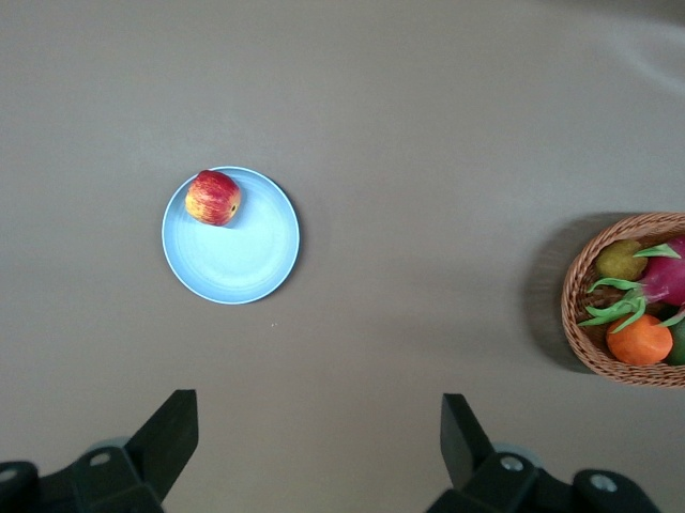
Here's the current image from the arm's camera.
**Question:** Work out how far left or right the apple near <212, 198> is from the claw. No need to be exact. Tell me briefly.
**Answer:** About 17 cm to the left.

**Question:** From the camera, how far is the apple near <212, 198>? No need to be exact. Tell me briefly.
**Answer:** 55 cm or so.

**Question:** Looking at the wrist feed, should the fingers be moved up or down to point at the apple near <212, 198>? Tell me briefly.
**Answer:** Looks like up.

